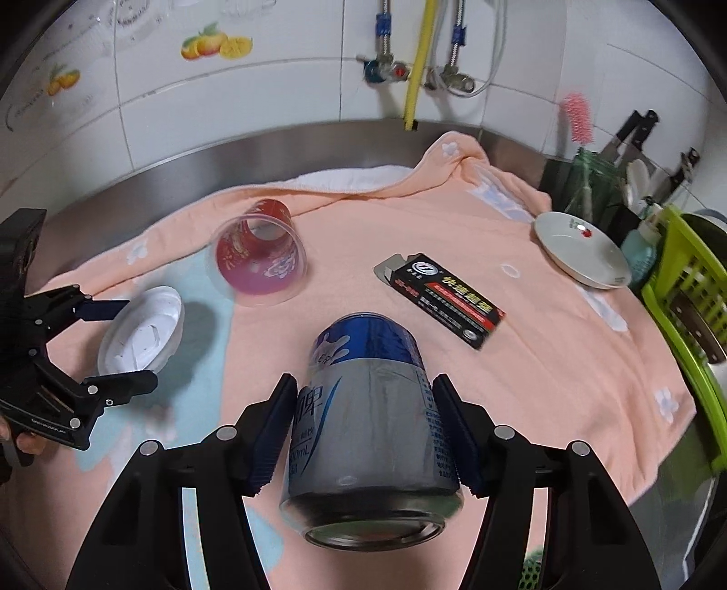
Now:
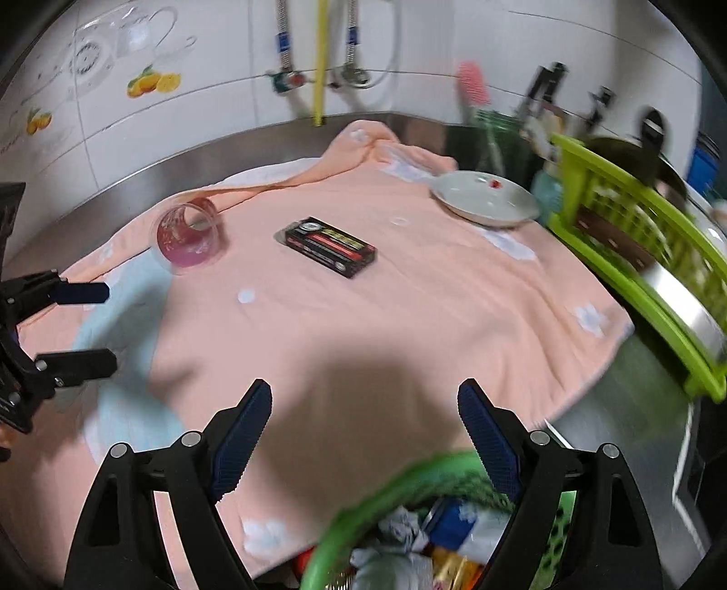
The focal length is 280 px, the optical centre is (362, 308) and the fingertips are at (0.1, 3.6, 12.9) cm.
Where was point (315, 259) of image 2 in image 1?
[435, 316]
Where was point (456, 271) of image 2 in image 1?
[574, 349]
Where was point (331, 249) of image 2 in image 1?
[458, 310]
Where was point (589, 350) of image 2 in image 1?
[663, 436]
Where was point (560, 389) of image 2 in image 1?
[641, 478]
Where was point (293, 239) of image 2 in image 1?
[405, 284]
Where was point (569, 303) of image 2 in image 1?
[653, 387]
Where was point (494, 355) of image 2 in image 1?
[604, 451]
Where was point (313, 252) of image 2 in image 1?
[433, 307]
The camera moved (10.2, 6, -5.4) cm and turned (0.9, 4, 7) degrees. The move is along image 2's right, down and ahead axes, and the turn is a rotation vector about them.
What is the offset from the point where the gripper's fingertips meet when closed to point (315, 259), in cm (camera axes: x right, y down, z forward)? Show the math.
Match in image 1: (435, 316)
Lens distortion: small
With the camera's turn undone = (435, 316) rotated by (-0.9, -4, -7) degrees = (415, 313)
Shift in x = 415 - 315 = 100 px
Pixels from centre = 415 - 362 = 53 px
Depth = (focal length * move right - pixels from centre * move ahead) / shift = (280 * 10.2 - 53 * (-5.4)) / 100 = (2856 - (-286.2)) / 100 = 3142.2 / 100 = 31.4 cm
Right of the camera ≈ -5.4 cm
Down from the camera ≈ -5.7 cm
Offset = (right, down, depth) - fingertips = (-5.4, -5.7, 31.4) - (0.1, 3.6, 12.9) = (-5.5, -9.3, 18.5) cm
Would the fingertips close on that exact spot? no
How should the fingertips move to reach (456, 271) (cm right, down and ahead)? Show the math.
Match in image 1: (574, 349)
Lens distortion: too large to triangulate
Depth by eye ≈ 29.6 cm
Right of the camera ≈ 10.4 cm
Down from the camera ≈ -4.2 cm
Offset = (right, down, depth) - fingertips = (10.4, -4.2, 29.6) - (0.1, 3.6, 12.9) = (10.3, -7.8, 16.7) cm
Would the fingertips close on that exact spot? no
